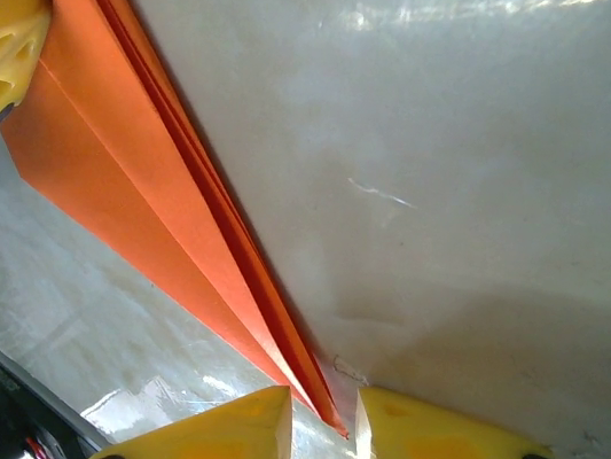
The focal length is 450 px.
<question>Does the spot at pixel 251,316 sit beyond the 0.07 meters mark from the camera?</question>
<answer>Yep.</answer>
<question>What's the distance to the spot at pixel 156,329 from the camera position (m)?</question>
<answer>Around 0.141 meters.</answer>
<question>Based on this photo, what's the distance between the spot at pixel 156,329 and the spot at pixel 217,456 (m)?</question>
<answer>Around 0.084 meters.</answer>
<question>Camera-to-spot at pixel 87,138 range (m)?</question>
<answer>Around 0.115 meters.</answer>
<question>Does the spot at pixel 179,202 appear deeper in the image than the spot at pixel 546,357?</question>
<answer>Yep.</answer>
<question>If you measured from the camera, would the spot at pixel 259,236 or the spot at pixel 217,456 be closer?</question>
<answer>The spot at pixel 217,456.</answer>
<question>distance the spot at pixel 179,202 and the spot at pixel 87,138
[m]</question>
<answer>Around 0.036 meters.</answer>
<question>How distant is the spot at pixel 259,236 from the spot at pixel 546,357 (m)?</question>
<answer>Around 0.054 meters.</answer>
